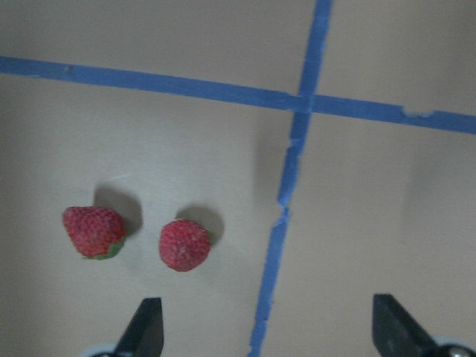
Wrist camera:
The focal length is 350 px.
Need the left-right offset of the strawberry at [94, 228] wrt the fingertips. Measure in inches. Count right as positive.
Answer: -3.8
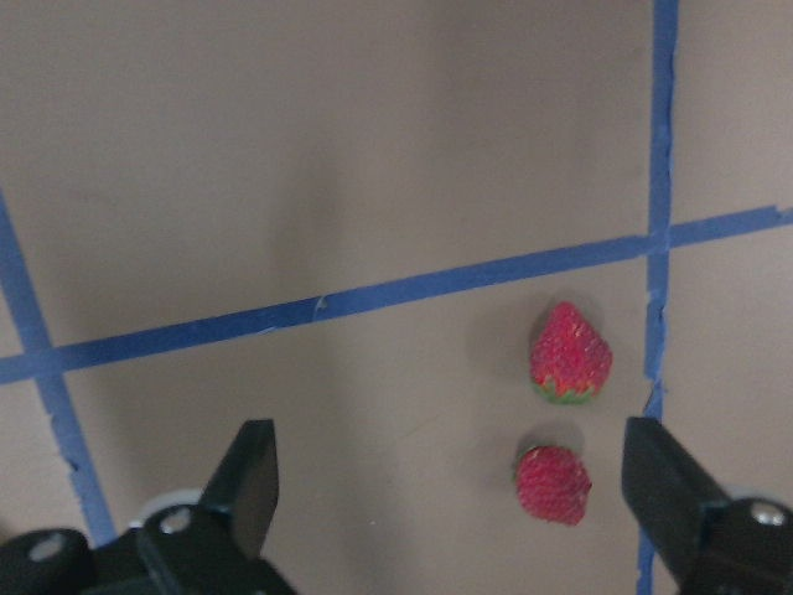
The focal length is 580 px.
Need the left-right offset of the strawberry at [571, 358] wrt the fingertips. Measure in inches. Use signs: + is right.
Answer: 2.0
